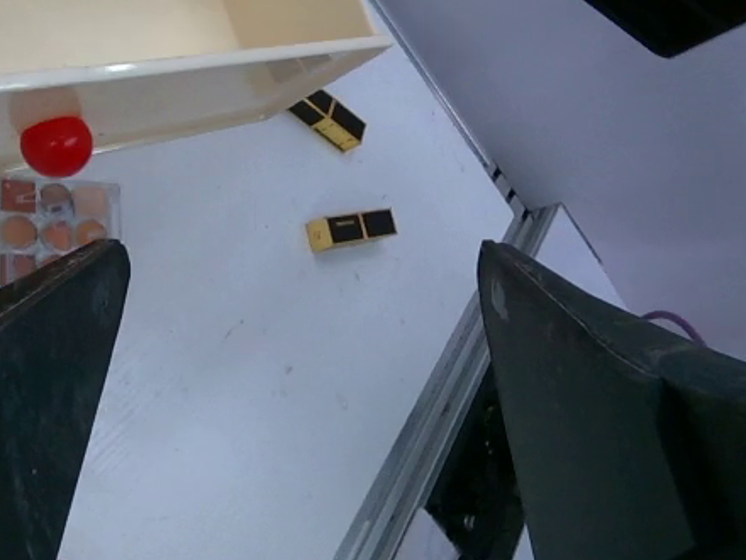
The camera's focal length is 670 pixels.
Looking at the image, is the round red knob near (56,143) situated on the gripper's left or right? left
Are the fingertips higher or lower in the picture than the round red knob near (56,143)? lower
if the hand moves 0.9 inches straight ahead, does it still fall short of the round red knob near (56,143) yep
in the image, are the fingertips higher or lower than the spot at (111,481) higher
